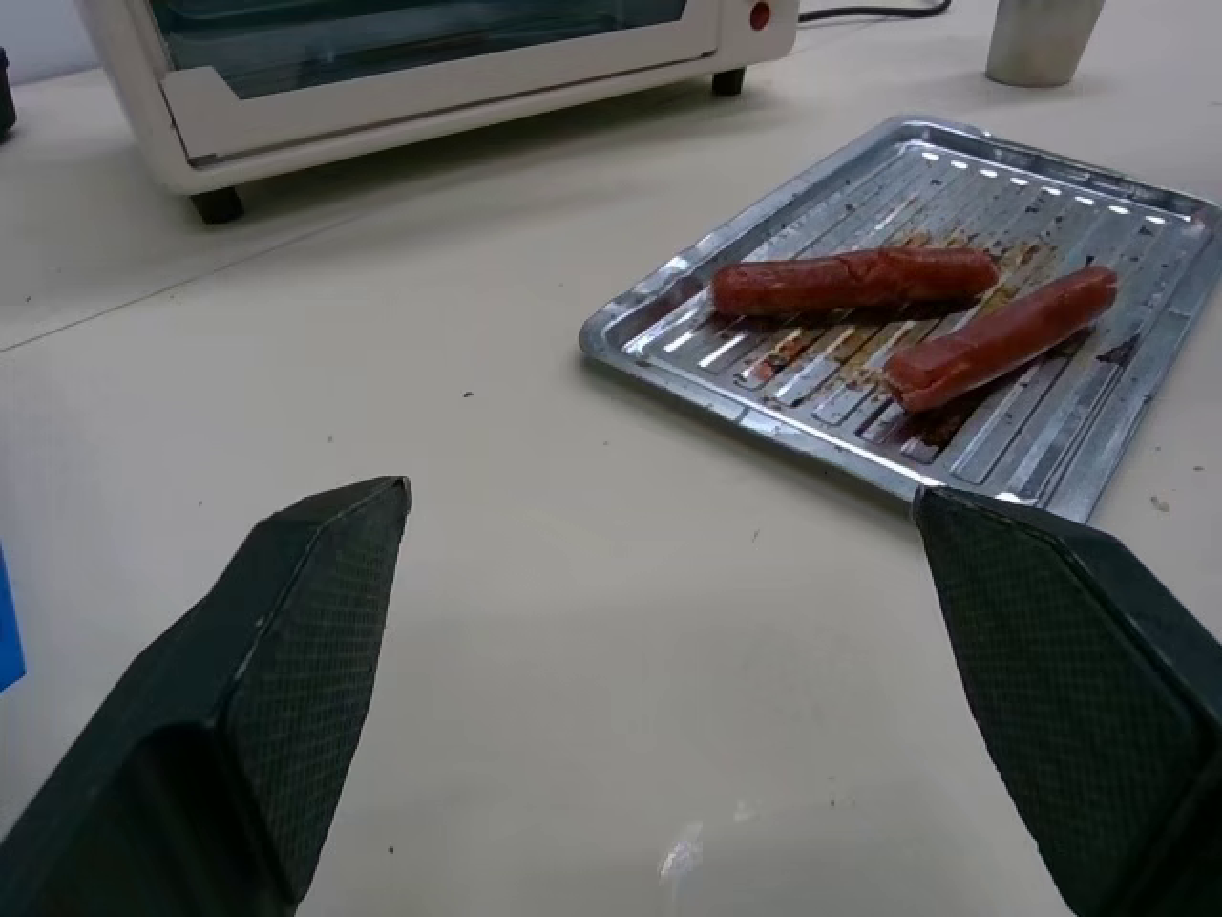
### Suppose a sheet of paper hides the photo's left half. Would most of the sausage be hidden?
no

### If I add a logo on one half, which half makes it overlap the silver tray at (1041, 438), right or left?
right

